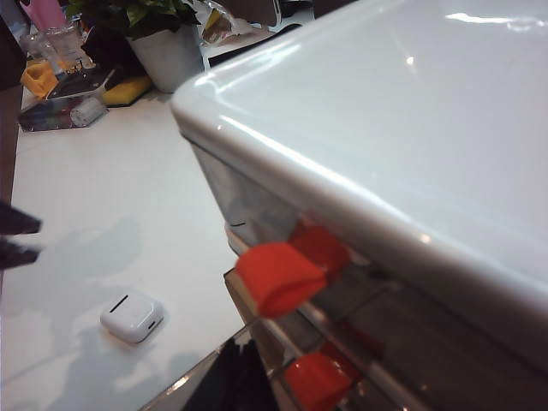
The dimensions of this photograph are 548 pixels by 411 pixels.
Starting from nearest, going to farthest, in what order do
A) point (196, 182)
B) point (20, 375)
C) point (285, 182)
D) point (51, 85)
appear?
point (285, 182) < point (20, 375) < point (196, 182) < point (51, 85)

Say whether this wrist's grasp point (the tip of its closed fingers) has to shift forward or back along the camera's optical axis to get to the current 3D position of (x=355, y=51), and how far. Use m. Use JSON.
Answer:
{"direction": "forward", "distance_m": 0.022}

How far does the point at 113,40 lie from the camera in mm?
977

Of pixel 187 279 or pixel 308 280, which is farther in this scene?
pixel 187 279

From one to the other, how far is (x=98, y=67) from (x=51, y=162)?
0.429 metres

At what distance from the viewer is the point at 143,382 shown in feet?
1.086

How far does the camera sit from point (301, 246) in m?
0.091

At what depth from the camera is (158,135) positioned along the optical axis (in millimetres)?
736

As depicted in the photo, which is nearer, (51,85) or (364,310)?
(364,310)

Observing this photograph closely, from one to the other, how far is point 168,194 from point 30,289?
20.3cm

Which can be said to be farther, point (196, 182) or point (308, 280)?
point (196, 182)

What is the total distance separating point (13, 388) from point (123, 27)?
0.690 m

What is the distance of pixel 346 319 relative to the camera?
0.097 meters

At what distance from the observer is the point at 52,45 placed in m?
1.212

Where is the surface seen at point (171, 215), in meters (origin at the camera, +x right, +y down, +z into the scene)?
(-0.143, 0.015, 0.518)

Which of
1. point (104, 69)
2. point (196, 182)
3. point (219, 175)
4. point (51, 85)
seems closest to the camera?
point (219, 175)

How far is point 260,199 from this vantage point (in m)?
0.096

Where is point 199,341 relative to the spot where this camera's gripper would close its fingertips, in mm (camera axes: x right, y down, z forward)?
(-62, 86, 254)

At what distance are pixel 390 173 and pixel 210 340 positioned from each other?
318mm

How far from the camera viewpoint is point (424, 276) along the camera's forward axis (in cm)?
5.7

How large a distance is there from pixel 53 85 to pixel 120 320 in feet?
3.404

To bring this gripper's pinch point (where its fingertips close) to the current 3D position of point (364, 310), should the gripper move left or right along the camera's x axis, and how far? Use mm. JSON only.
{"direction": "right", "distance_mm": 27}

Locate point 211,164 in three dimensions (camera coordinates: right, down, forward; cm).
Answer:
(-2.0, -1.1, 11.2)

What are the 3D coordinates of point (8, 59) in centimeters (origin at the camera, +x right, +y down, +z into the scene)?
(-136.6, -73.1, 196.1)

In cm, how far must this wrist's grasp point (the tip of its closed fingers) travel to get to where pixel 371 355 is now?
3.2

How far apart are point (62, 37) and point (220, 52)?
53.1 centimetres

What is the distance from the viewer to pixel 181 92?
4.58 inches
